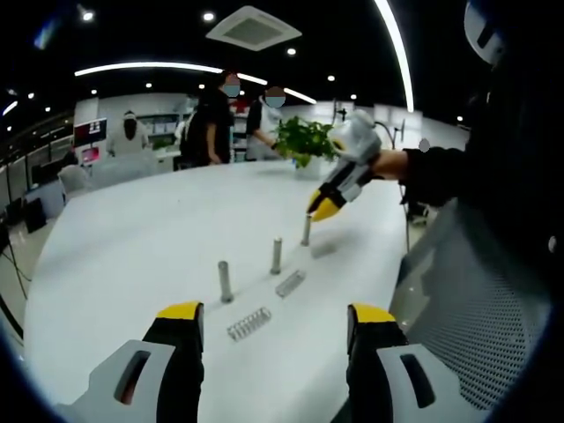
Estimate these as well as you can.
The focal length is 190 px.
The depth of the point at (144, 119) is 125.5 inches.
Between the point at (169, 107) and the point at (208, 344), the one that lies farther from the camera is the point at (169, 107).
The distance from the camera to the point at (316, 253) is 13.2 inches.
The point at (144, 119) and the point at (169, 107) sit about 30.1 inches from each other.
